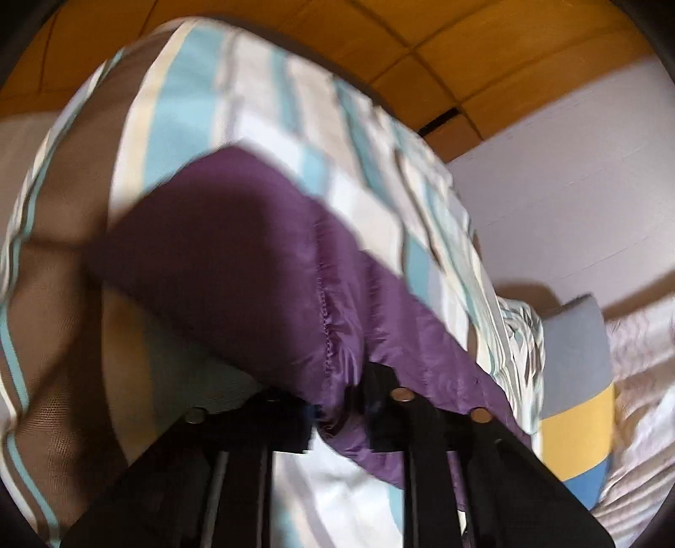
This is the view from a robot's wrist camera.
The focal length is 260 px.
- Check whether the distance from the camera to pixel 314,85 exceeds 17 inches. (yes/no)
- no
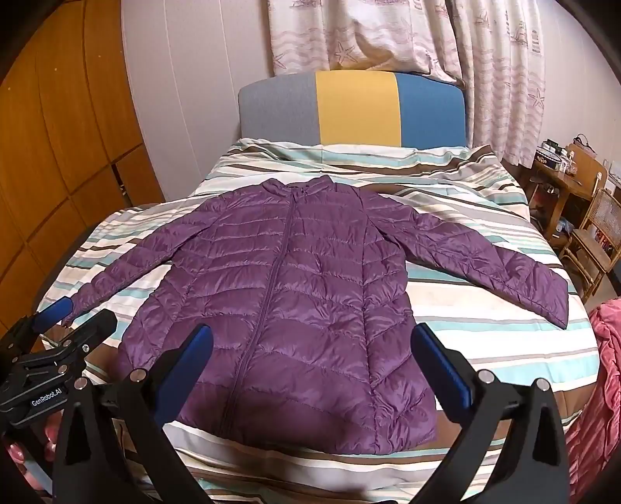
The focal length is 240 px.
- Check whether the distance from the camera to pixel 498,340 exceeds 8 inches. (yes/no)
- yes
